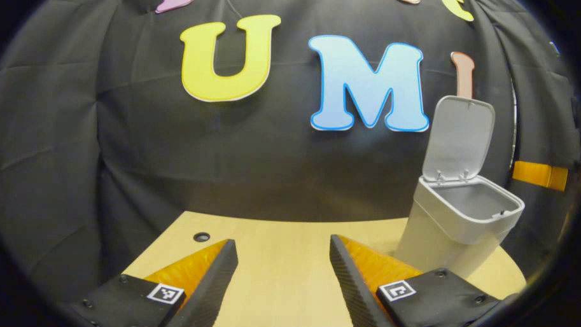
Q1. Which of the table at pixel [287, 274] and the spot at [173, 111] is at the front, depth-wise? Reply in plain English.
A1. That's the table at pixel [287, 274].

